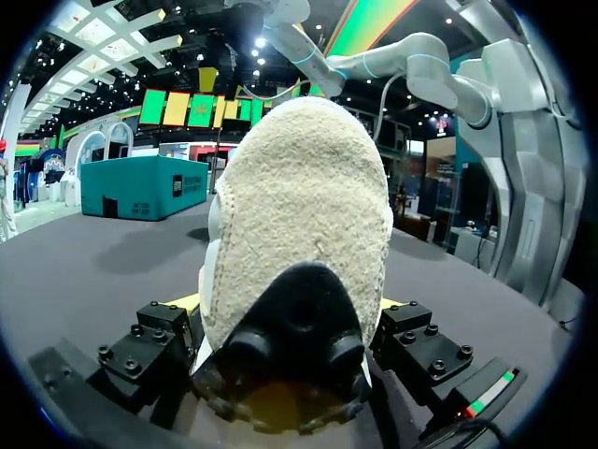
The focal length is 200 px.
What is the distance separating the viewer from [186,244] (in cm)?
25.5

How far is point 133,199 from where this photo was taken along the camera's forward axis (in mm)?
326

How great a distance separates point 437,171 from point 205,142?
5458 mm

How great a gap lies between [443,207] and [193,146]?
524.0 centimetres

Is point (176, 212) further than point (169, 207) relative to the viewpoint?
Yes

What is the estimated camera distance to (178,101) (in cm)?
394.9

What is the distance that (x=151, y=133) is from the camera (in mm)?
4020

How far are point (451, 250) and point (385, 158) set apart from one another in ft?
5.224

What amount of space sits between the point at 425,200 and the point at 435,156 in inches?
40.57

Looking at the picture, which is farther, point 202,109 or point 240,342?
point 202,109

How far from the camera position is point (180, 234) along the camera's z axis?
0.295 metres

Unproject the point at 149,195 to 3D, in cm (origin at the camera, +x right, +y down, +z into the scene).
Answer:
(-30.0, -6.1, 33.2)

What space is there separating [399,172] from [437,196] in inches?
31.75

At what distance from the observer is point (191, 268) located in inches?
7.53

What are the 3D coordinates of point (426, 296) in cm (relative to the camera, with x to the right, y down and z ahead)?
(14.6, 7.9, 17.1)

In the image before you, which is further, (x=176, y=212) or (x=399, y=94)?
(x=399, y=94)

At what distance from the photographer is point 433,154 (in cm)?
337.3

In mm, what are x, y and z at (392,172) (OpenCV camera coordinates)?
(1431, -741, 2524)

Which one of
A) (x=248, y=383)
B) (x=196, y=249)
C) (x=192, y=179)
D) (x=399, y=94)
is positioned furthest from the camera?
(x=399, y=94)

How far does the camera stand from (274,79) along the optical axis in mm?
4019

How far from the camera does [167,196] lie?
0.386 meters

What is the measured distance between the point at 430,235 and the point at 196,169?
383.2cm

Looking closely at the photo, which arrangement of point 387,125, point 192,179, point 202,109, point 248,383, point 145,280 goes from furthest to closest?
1. point 202,109
2. point 387,125
3. point 192,179
4. point 145,280
5. point 248,383
